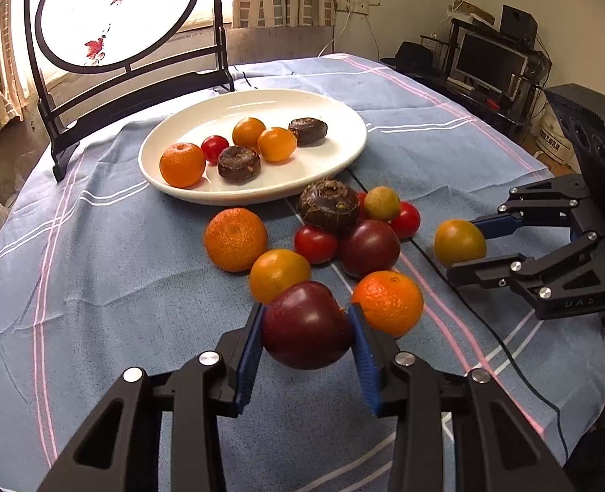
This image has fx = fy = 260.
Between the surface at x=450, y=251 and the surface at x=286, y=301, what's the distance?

approx 115 millimetres

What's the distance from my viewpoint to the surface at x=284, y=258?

The camera is 149 millimetres from the surface at x=284, y=258.

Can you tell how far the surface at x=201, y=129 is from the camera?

Close to 305 millimetres.

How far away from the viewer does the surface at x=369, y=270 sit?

158 millimetres or so.

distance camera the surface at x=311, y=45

It's about 948 millimetres away.

